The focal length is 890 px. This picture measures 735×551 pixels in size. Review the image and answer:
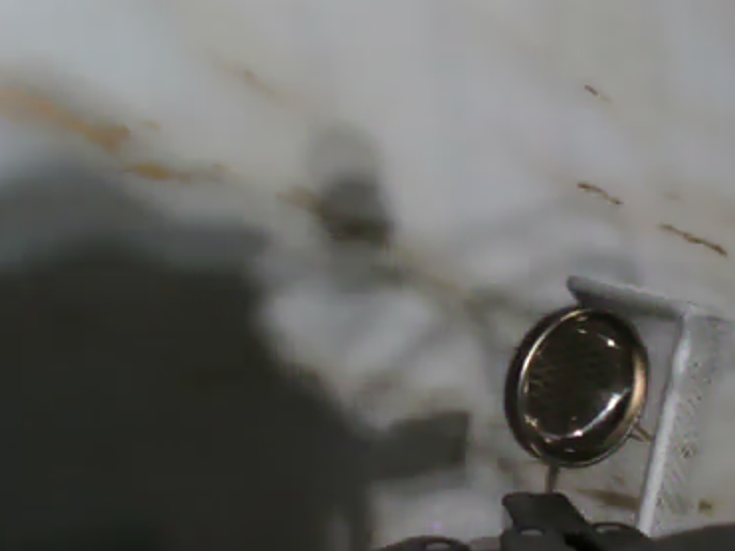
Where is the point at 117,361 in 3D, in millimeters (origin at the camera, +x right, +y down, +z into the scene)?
(-67, 23, 242)

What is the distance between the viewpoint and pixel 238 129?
9.81 inches

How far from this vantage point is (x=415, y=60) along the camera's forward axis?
270 millimetres

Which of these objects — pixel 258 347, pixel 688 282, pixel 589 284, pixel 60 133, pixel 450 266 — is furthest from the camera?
pixel 688 282

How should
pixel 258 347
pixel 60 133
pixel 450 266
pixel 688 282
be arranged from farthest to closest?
pixel 688 282 > pixel 450 266 > pixel 258 347 > pixel 60 133

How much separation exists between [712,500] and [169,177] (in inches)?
9.80

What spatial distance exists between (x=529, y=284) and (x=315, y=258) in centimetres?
7.8

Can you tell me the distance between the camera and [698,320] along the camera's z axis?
0.328 metres

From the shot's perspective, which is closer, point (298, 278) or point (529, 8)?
point (298, 278)

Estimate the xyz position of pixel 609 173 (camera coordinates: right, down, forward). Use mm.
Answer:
(83, -35, 308)

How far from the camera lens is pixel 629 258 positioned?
316 millimetres

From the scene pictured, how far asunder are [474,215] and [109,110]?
0.378 feet

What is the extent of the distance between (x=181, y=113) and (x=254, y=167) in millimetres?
24

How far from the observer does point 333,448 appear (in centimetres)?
27.4

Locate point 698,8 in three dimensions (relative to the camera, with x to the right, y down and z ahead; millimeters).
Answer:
(115, -92, 315)

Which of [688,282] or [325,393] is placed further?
[688,282]

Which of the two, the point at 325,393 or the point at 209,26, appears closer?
the point at 209,26

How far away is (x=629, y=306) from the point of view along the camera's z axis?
316mm

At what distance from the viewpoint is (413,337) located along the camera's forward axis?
11.10 inches

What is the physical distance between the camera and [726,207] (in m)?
0.333

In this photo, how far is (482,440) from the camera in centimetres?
29.9

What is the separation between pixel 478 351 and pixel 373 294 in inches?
1.75

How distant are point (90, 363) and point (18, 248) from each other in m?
0.035
